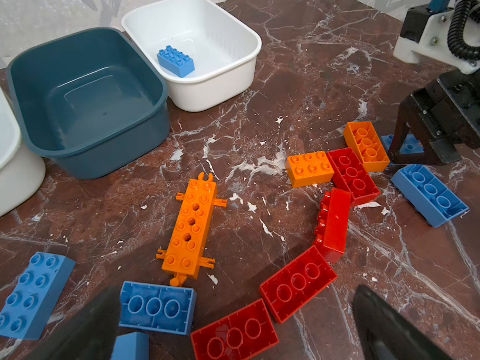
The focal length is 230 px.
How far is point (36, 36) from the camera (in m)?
0.46
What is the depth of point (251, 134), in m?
0.33
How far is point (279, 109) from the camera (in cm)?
36.1
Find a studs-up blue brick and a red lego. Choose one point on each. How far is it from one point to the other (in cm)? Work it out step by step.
Studs-up blue brick: pixel (21, 320), depth ≈ 19.7 cm
Red lego: pixel (238, 336), depth ≈ 18.6 cm
Difference in the image plane ≈ 18.4 cm
Depth difference = 19.7 − 18.6 = 1.1 cm
Distance = √(difference in the image plane² + depth difference²) = √(18.4² + 1.1²) = 18.4 cm
